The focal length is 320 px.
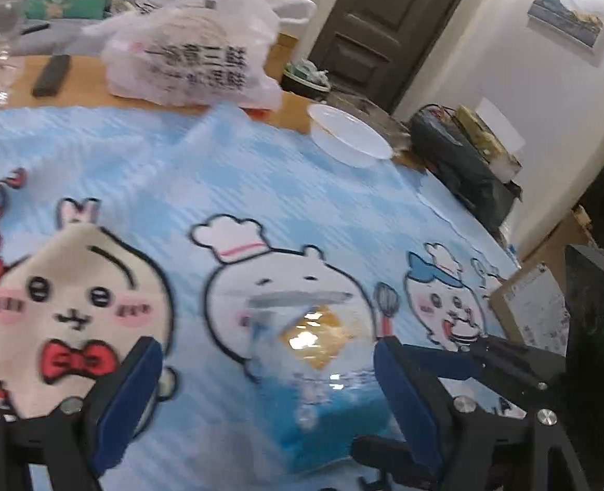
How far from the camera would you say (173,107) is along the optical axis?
0.351m

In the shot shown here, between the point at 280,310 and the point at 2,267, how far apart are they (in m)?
0.184

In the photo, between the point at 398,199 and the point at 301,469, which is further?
the point at 398,199

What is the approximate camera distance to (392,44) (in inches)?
73.55

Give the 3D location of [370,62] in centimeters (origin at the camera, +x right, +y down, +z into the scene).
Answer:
(51.4, -128.5, 195.4)

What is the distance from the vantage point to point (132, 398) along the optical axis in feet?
0.257

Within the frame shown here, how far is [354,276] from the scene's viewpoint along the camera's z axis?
286mm

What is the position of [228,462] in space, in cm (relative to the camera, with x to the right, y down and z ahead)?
(-3.6, 11.5, 13.6)

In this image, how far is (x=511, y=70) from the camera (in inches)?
59.12

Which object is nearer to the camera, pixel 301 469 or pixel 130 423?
pixel 130 423

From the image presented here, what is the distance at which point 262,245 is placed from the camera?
0.261 m

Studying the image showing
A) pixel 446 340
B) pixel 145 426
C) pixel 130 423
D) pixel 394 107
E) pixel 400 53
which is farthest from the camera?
pixel 394 107

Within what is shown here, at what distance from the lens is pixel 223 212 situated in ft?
0.874

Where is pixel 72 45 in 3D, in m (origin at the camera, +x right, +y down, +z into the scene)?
(-0.707, -0.655, 0.665)

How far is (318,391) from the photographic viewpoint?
0.139 meters

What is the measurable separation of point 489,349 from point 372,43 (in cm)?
223.2

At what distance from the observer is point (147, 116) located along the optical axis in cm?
31.8

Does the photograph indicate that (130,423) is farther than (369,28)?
No

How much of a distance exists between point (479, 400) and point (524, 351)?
0.104m

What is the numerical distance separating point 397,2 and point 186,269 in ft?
7.524

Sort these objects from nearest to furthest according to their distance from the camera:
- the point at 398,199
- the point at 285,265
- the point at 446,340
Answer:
the point at 285,265, the point at 446,340, the point at 398,199

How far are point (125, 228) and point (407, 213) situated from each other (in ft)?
1.187

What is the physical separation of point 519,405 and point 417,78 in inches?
96.83
